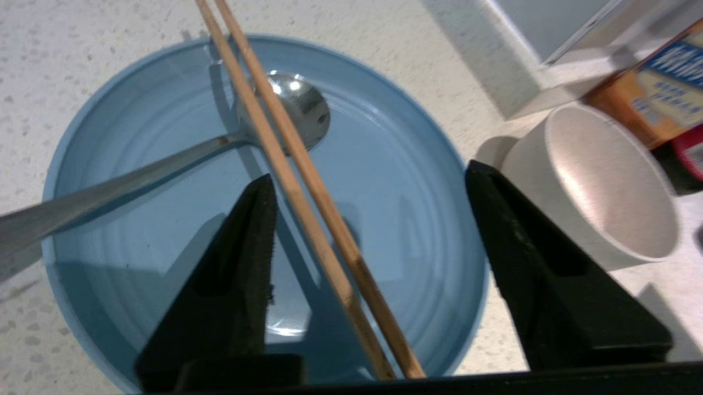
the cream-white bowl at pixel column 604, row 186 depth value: 27 centimetres
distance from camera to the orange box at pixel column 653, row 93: 31 centimetres
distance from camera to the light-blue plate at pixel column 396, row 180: 22 centimetres
